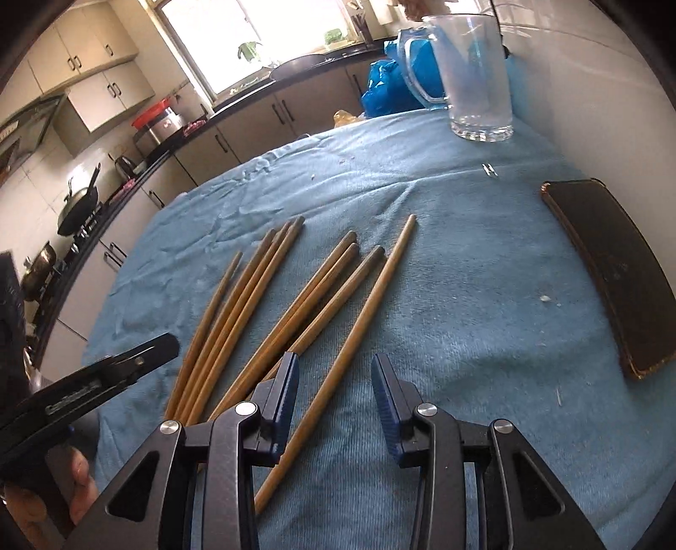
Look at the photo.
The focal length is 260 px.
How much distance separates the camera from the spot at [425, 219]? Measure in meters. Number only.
0.175
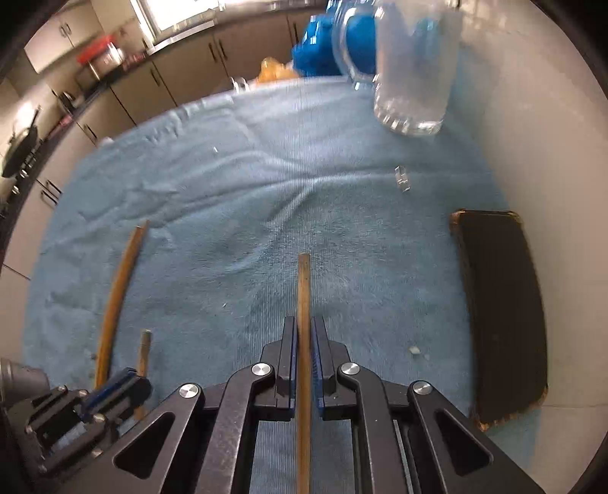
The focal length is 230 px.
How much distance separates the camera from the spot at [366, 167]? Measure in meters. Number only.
0.180
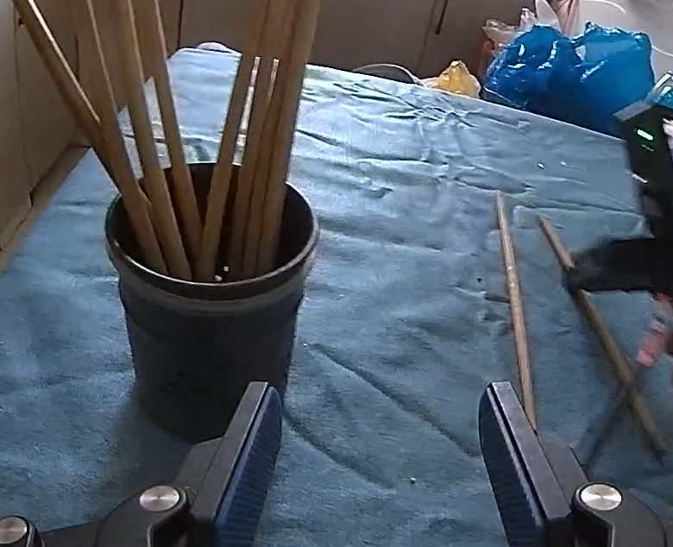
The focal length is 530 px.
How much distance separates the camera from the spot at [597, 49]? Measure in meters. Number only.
0.738
